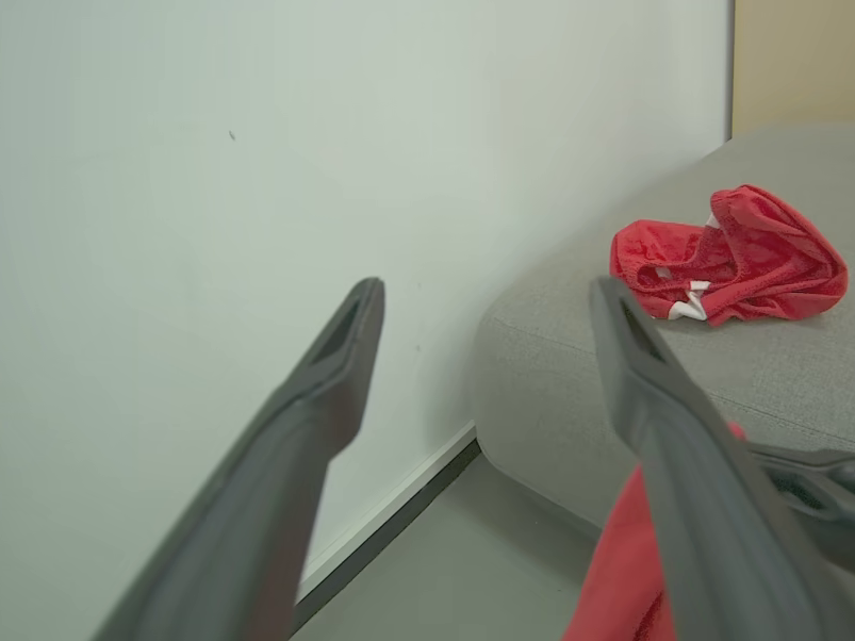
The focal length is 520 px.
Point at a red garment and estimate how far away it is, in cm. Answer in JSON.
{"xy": [751, 266], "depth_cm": 50.8}
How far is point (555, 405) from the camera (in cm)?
57.3
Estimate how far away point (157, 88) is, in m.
0.441
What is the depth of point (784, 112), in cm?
130.3
